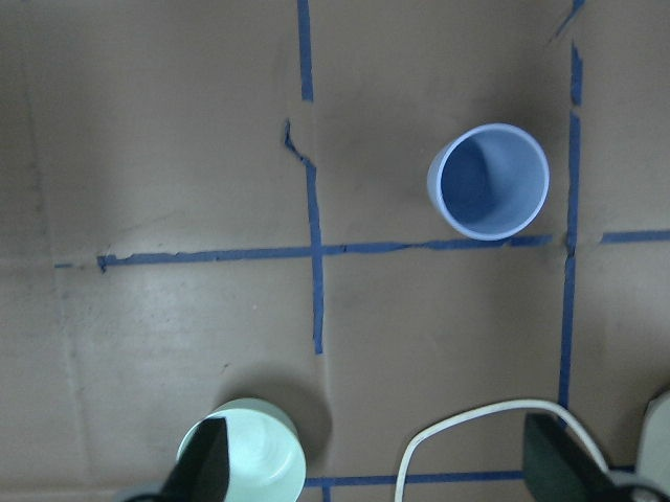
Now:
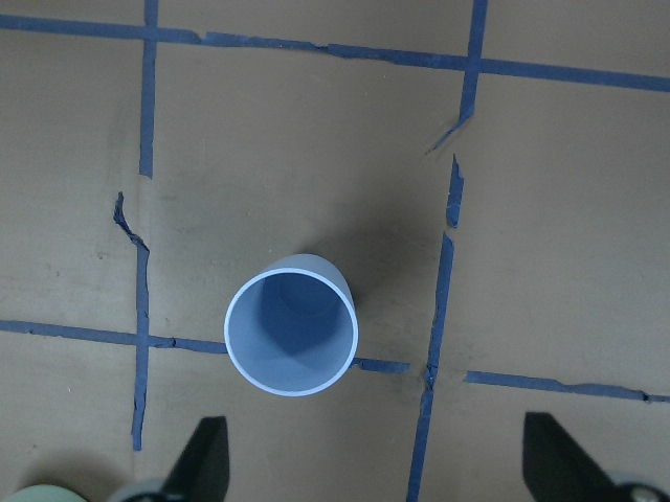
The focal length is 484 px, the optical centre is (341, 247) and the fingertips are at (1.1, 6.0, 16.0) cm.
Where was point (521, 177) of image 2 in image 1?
[631, 51]
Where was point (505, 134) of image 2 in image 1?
[613, 15]
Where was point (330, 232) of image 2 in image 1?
[472, 126]
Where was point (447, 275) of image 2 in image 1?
[577, 149]
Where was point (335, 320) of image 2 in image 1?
[485, 204]
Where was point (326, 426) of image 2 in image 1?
[484, 303]
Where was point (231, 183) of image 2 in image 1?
[383, 95]
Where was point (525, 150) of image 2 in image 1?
[632, 27]
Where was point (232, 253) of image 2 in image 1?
[389, 158]
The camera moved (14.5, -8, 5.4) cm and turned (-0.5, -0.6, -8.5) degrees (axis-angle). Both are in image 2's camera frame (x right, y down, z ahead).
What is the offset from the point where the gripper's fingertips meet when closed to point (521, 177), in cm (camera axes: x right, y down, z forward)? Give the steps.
Match in image 1: (631, 51)
Lens distortion: small
Without the rotation = (631, 51) rotated by (0.5, 0.6, 8.5) degrees = (665, 91)
Shift in x = 665 − 521 = 144 px
Pixels from centre = 665 − 341 = 324 px
Depth = (focal length × move right − pixels from centre × move ahead) / shift = (484 × 14.5 − 324 × 5.4) / 144 = (7018 − 1749.6) / 144 = 5268.4 / 144 = 36.6 cm
Right of the camera = (x − centre x) × depth / focal length = (521 − 341) × 36.6 / 484 = 13.6 cm
Down from the camera = (y − centre y) × depth / focal length = (177 − 247) × 36.6 / 484 = -5.3 cm
Offset = (right, down, depth) − fingertips = (13.6, -5.3, 36.6) − (1.1, 6.0, 16.0) = (12.5, -11.3, 20.6) cm
Between the fingers? no
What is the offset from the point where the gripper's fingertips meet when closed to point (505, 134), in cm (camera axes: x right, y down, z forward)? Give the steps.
Match in image 1: (613, 15)
Lens distortion: small
Without the rotation = (613, 15) rotated by (0.5, 0.6, 8.5) degrees = (653, 52)
Shift in x = 653 − 505 = 148 px
Pixels from centre = 653 − 341 = 312 px
Depth = (focal length × move right − pixels from centre × move ahead) / shift = (484 × 14.5 − 312 × 5.4) / 148 = (7018 − 1684.8) / 148 = 5333.2 / 148 = 36.0 cm
Right of the camera = (x − centre x) × depth / focal length = (505 − 341) × 36.0 / 484 = 12.2 cm
Down from the camera = (y − centre y) × depth / focal length = (134 − 247) × 36.0 / 484 = -8.4 cm
Offset = (right, down, depth) − fingertips = (12.2, -8.4, 36.0) − (1.1, 6.0, 16.0) = (11.1, -14.4, 20.0) cm
Between the fingers? no
